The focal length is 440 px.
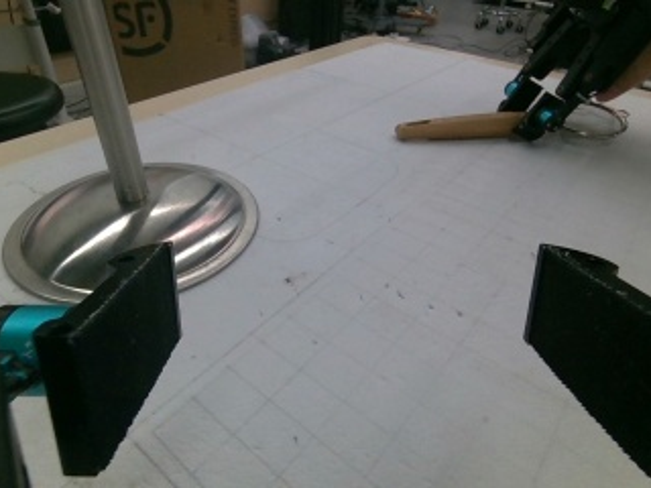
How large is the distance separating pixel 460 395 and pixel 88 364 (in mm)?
161

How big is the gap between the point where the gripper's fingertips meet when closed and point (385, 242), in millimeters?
162

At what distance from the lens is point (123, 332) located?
77 mm

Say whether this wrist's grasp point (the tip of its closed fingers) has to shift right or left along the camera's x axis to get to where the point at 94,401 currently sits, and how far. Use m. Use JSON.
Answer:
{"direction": "left", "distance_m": 0.041}

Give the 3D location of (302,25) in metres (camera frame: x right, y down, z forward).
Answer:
(-0.127, -1.177, 2.364)

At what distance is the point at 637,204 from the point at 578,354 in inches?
12.09

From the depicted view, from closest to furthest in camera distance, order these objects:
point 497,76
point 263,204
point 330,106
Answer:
point 263,204
point 330,106
point 497,76

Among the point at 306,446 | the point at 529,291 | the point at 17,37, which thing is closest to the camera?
the point at 306,446

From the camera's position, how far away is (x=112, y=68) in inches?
8.55

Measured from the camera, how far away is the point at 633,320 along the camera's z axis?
7.2 cm

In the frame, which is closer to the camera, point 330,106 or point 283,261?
point 283,261

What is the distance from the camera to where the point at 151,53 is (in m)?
1.652

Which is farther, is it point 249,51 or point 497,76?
point 249,51

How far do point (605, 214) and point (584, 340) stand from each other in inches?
10.89

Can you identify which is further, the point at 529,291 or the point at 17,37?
the point at 17,37

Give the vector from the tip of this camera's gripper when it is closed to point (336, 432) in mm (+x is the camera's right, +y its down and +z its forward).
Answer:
(-1, 66, 58)

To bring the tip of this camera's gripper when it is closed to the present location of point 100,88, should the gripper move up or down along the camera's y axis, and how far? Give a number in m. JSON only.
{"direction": "up", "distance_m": 0.086}

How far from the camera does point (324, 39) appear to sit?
64.13 inches

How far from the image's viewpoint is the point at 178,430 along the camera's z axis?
16.8cm

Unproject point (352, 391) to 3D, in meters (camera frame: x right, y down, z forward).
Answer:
(0.011, 0.062, 0.187)

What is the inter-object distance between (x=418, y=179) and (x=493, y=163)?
7.7 centimetres

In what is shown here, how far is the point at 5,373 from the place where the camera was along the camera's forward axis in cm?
6.5

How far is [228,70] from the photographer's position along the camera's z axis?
1.794 m

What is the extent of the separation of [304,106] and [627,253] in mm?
310

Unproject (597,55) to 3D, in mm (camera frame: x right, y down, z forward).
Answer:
(209, -145, 346)

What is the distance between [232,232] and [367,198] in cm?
10.1

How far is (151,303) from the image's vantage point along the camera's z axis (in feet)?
0.290
